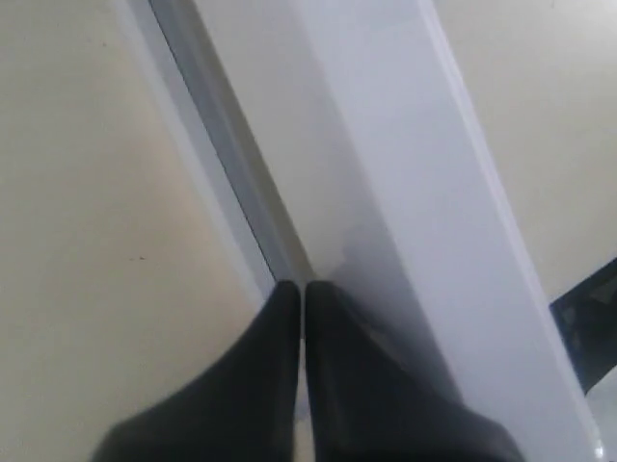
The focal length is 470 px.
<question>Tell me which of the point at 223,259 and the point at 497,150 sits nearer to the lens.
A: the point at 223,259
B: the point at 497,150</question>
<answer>A</answer>
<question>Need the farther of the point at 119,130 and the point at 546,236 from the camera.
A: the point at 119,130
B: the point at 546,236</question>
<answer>B</answer>
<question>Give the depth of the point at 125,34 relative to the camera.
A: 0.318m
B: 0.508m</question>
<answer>A</answer>
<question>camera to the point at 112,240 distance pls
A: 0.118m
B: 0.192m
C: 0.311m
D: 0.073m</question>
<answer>C</answer>
